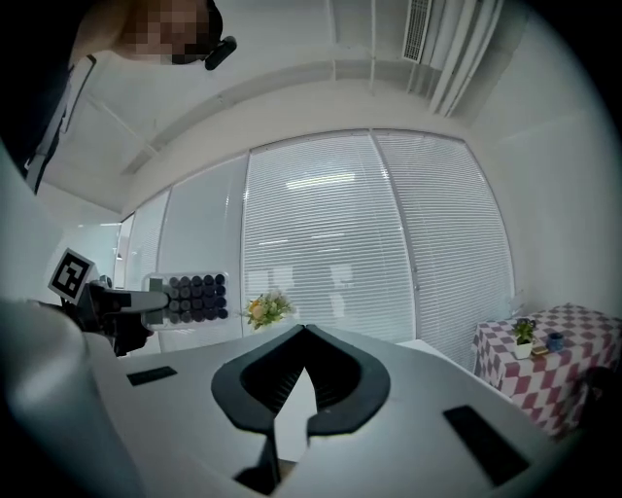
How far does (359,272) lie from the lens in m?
0.81

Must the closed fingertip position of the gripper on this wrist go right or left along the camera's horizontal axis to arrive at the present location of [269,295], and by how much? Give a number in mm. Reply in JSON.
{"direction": "left", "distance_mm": 183}

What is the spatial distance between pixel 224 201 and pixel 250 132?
0.74 m

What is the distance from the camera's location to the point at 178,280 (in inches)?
7.32

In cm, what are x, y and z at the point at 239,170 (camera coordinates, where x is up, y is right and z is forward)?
(68.0, -60.1, 107.3)

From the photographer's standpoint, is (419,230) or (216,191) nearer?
(419,230)

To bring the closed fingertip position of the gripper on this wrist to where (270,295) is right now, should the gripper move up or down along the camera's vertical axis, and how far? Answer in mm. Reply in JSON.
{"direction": "down", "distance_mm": 150}

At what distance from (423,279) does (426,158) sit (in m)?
0.94

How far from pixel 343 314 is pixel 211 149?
185.7cm

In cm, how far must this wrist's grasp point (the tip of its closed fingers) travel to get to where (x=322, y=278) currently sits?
73.7

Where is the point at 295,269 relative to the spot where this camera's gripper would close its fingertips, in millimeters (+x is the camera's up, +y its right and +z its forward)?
(-58, -83, 758)

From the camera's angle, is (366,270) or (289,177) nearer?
(366,270)

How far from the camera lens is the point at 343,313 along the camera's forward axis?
30.60 inches

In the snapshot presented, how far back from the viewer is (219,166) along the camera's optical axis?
1.12 metres

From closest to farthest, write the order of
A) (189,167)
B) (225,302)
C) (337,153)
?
(225,302) → (337,153) → (189,167)

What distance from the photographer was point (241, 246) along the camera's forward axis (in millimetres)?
945

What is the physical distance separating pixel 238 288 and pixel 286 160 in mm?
998

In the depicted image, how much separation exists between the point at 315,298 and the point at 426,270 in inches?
26.91

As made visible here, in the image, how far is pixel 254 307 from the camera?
1.923 feet

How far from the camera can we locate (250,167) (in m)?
1.07

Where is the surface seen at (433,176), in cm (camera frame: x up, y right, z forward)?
(55.4, 91.1, 82.6)

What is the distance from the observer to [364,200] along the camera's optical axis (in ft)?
2.88

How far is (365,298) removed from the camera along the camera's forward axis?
776mm

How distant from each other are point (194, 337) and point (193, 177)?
4.855 ft

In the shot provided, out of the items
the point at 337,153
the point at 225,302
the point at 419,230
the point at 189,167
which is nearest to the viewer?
the point at 225,302

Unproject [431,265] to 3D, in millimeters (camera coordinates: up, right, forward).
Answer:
(-83, 733, 738)

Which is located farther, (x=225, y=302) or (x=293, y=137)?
(x=293, y=137)
